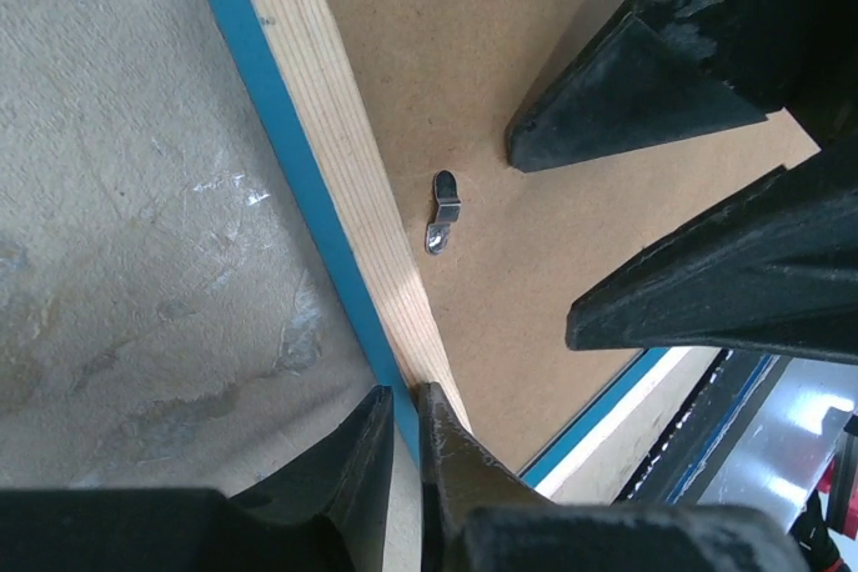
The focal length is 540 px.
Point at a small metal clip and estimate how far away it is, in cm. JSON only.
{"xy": [447, 202], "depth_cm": 14.1}
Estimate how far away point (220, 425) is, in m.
0.134
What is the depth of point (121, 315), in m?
0.111
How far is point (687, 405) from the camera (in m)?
0.346
